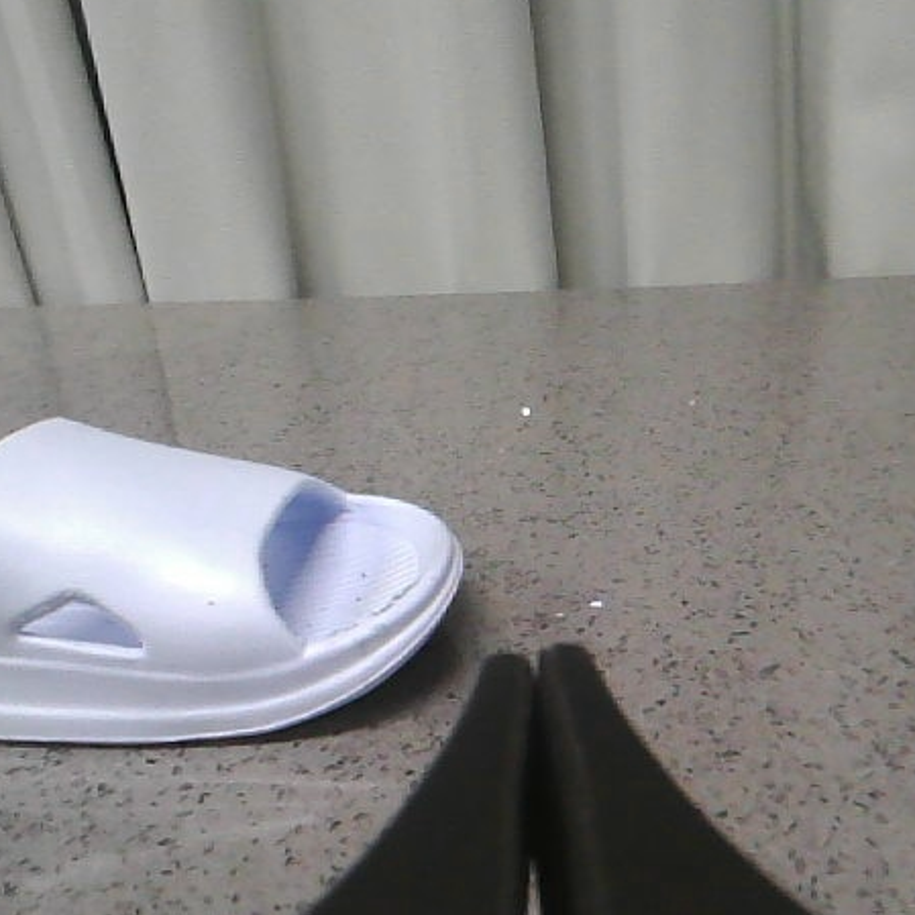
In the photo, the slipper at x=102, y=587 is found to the left of the gripper.
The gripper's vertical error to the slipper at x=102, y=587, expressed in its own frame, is 1.7 inches down.
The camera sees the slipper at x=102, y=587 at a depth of 9.4 inches.
